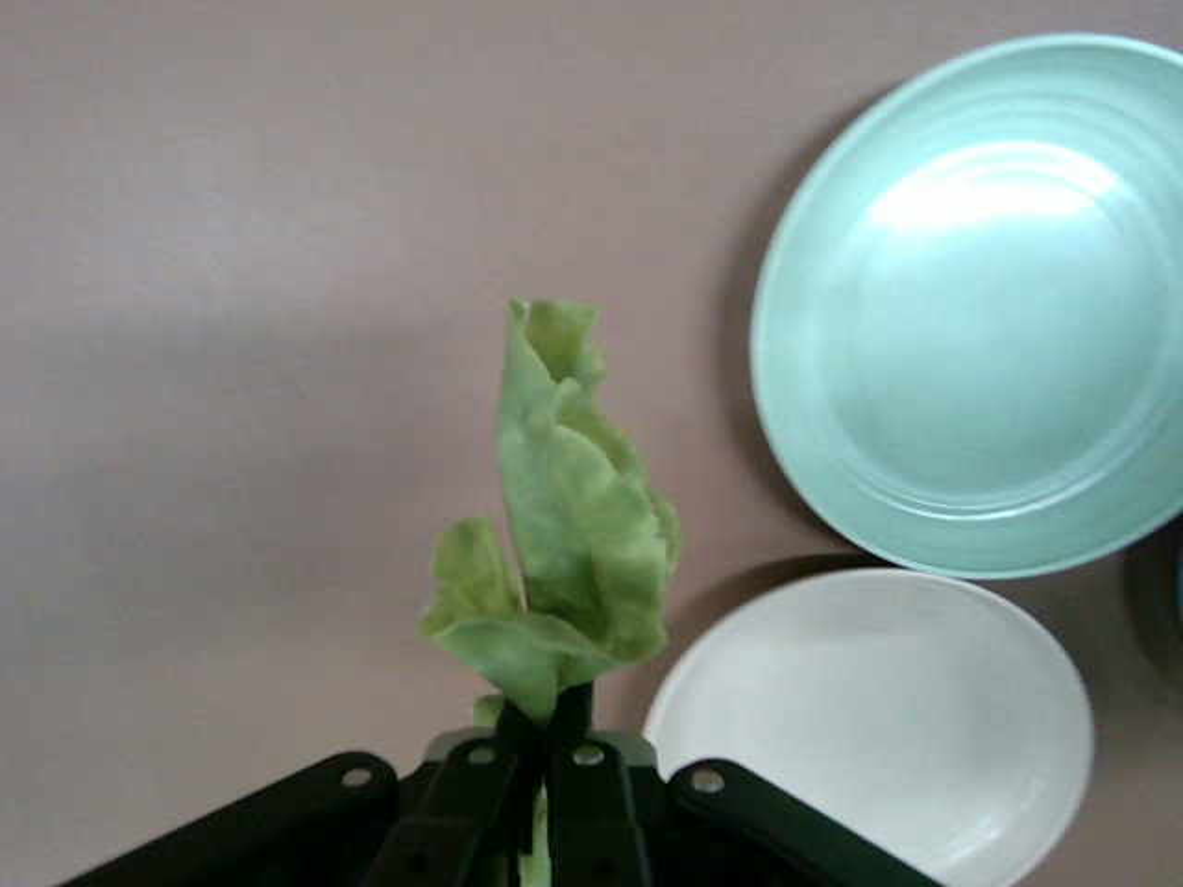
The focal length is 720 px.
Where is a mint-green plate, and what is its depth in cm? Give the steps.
Location: (967, 318)
Edge pixels: (966, 56), (966, 575)
Apparent size = 575 - 56 = 519 px
True size ≈ 19.4 cm
Depth = focal length × true size / apparent size = 720 × 19.4 / 519 = 26.9 cm
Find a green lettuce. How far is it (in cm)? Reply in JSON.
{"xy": [597, 536], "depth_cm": 12.4}
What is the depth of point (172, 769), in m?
0.363
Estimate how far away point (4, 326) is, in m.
0.299
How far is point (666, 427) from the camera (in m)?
0.305
